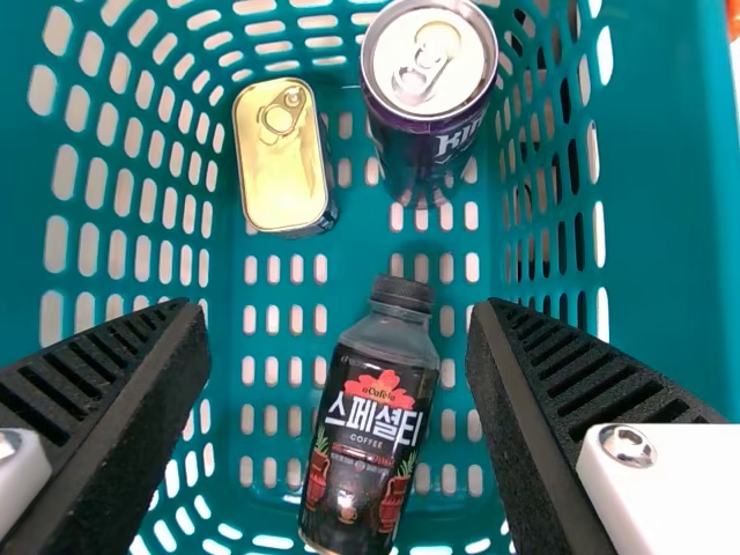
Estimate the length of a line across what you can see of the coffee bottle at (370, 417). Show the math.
Actual size ≈ 6.3 cm
Opposite edges: (319, 406), (426, 431)
Size in the image = sqrt((426 - 319)^2 + (431 - 406)^2) = 110 px
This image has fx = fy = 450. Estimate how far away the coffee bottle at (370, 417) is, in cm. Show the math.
Distance = focal length * actual size / size in the image = 450 * 6.3 / 110 = 25.8 cm
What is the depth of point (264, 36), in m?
0.289
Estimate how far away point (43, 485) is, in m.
0.063
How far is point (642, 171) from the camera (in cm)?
14.5
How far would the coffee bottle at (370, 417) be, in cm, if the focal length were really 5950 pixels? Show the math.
Distance = focal length * actual size / size in the image = 5950 * 6.3 / 110 = 340.8 cm
